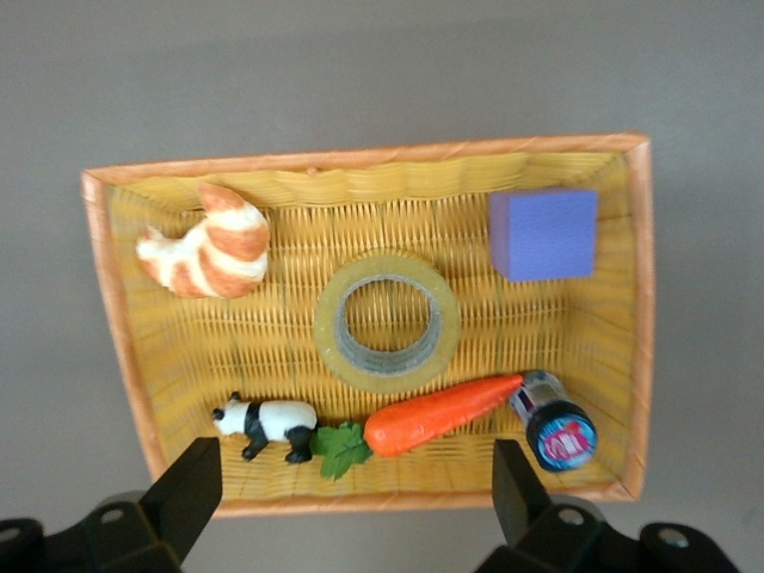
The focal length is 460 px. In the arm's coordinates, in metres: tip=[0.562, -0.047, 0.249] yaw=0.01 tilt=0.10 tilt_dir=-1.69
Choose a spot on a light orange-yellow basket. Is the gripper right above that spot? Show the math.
Light orange-yellow basket: pixel (336, 205)
Going straight down, the gripper lands at: (377, 311)
Gap right in the image ≈ -0.032 m
Gap up in the image ≈ 0.090 m
Image right, in the arm's axes = (cos(yaw), sin(yaw)) = (cos(0.01), sin(0.01)) = (1.000, 0.010)
Image up, in the arm's axes = (-sin(yaw), cos(yaw)) = (-0.010, 1.000)
Move = gap right × image right + gap up × image up = -0.032 × (1.000, 0.010) + 0.090 × (-0.010, 1.000) = (-0.033, 0.090) m
Target = tip + move = (0.562, -0.047) + (-0.033, 0.090) = (0.529, 0.043) m
Distance to move = √((-0.033)² + 0.090²) = 0.096 m
Lined up (within 0.02 m)? 0.096 ≥ 0.02, so no
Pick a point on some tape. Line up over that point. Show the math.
Tape: pixel (362, 367)
Going straight down, the gripper lands at: (377, 311)
Gap right in the image ≈ -0.011 m
Gap up in the image ≈ -0.036 m
Image right, in the arm's axes = (cos(yaw), sin(yaw)) = (cos(0.01), sin(0.01)) = (1.000, 0.010)
Image up, in the arm's axes = (-sin(yaw), cos(yaw)) = (-0.010, 1.000)
Move = gap right × image right + gap up × image up = -0.011 × (1.000, 0.010) + (-0.036) × (-0.010, 1.000) = (-0.011, -0.036) m
Target = tip + move = (0.562, -0.047) + (-0.011, -0.036) = (0.551, -0.083) m
Distance to move = √((-0.011)² + (-0.036)²) = 0.038 m
Lined up before the move (within 0.02 m)? 0.038 ≥ 0.02, so no
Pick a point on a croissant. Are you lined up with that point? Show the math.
Croissant: pixel (219, 259)
Going straight down, the gripper lands at: (377, 311)
Gap right in the image ≈ -0.114 m
Gap up in the image ≈ 0.053 m
Image right, in the arm's axes = (cos(yaw), sin(yaw)) = (cos(0.01), sin(0.01)) = (1.000, 0.010)
Image up, in the arm's axes = (-sin(yaw), cos(yaw)) = (-0.010, 1.000)
Move = gap right × image right + gap up × image up = -0.114 × (1.000, 0.010) + 0.053 × (-0.010, 1.000) = (-0.115, 0.052) m
Target = tip + move = (0.562, -0.047) + (-0.115, 0.052) = (0.447, 0.005) m
Distance to move = √((-0.115)² + 0.052²) = 0.126 m
Lined up (within 0.02 m)? 0.126 ≥ 0.02, so no
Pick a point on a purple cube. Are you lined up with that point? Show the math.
Purple cube: pixel (542, 229)
Going straight down, the gripper lands at: (377, 311)
Gap right in the image ≈ 0.120 m
Gap up in the image ≈ 0.072 m
Image right, in the arm's axes = (cos(yaw), sin(yaw)) = (cos(0.01), sin(0.01)) = (1.000, 0.010)
Image up, in the arm's axes = (-sin(yaw), cos(yaw)) = (-0.010, 1.000)
Move = gap right × image right + gap up × image up = 0.120 × (1.000, 0.010) + 0.072 × (-0.010, 1.000) = (0.119, 0.073) m
Target = tip + move = (0.562, -0.047) + (0.119, 0.073) = (0.681, 0.026) m
Distance to move = √(0.119² + 0.073²) = 0.140 m
Lined up (within 0.02 m)? 0.140 ≥ 0.02, so no
